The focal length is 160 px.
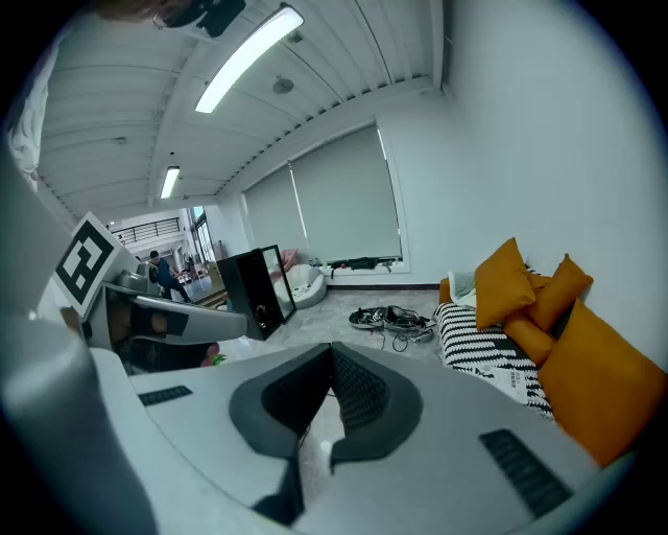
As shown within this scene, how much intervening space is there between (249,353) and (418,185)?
112.20 inches

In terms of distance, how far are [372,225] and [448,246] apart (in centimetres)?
111.7

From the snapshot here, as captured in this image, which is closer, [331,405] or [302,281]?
[331,405]

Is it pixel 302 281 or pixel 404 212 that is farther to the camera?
pixel 302 281

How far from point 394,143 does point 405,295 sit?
2.101 m

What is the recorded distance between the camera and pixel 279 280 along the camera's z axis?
2136 mm

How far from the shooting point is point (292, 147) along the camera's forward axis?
2442mm

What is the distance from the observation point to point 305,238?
3.018 m

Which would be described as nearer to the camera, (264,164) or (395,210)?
(395,210)

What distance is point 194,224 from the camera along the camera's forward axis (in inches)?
192.21

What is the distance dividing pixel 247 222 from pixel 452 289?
4.289 metres

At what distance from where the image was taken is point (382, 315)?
1577 millimetres

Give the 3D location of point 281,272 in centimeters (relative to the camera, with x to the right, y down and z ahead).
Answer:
(-72.1, 12.0, 216.4)

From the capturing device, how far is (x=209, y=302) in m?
3.203

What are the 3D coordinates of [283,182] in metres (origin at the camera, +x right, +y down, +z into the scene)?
(-0.982, -1.635, 2.887)

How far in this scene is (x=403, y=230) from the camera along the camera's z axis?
6.651 feet

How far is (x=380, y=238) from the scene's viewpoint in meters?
2.323
